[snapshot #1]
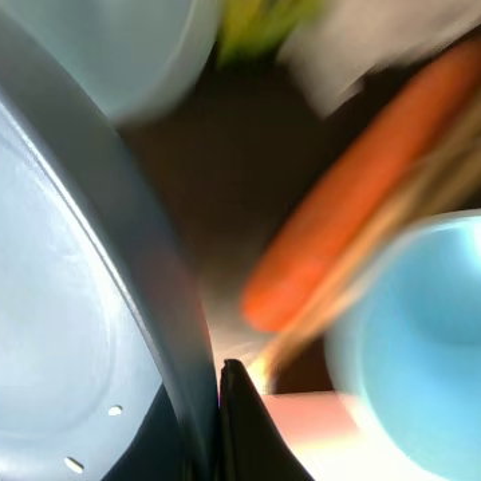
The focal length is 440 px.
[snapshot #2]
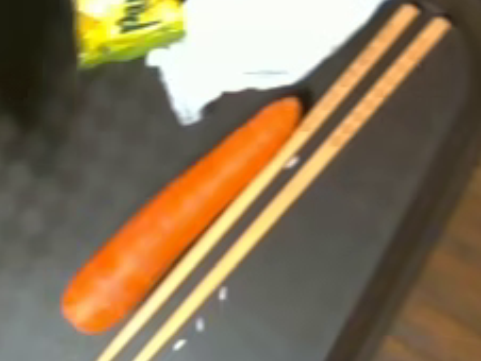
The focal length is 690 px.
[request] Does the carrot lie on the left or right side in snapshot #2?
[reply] Left.
